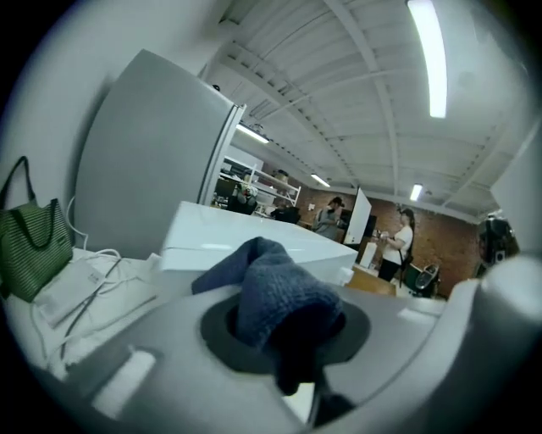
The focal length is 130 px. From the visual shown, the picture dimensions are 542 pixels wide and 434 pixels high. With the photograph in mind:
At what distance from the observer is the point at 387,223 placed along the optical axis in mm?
3543

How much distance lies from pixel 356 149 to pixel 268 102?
2186 mm

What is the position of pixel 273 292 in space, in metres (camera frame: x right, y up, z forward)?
(-0.002, -0.045, 0.068)

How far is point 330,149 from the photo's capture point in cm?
283.8

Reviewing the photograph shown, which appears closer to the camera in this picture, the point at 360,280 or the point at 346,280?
the point at 346,280

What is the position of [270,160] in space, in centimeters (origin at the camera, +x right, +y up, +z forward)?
(-19.4, 181.9, 402.3)

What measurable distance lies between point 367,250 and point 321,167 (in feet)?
10.702

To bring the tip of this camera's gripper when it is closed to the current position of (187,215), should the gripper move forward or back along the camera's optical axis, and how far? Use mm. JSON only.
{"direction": "forward", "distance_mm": 78}

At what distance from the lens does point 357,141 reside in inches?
87.83

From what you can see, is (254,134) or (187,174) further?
(254,134)

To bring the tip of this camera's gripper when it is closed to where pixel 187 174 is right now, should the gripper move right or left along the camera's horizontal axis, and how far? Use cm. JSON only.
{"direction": "left", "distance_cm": 35.9}

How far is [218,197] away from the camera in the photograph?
7.958ft

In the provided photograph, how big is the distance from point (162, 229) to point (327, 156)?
12.957 feet

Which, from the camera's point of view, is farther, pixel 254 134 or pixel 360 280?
pixel 254 134

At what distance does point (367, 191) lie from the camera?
13.872 ft

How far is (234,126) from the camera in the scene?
1.647 ft

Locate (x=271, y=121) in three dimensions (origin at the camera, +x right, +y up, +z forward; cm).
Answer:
(-11.6, 215.7, 253.7)

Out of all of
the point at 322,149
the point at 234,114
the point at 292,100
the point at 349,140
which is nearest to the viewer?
the point at 234,114

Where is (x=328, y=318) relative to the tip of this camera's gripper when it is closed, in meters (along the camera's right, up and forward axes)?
(0.025, -0.013, -0.045)

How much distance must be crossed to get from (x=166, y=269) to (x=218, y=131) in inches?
23.46

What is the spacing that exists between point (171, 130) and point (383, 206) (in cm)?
541.5

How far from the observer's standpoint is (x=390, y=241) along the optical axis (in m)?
1.412

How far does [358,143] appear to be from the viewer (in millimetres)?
2272

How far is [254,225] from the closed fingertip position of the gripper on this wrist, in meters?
0.185

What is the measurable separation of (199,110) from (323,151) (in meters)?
3.484

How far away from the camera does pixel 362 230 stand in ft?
7.210

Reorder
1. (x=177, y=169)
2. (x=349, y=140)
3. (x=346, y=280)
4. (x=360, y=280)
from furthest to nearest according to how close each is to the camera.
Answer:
1. (x=349, y=140)
2. (x=360, y=280)
3. (x=177, y=169)
4. (x=346, y=280)
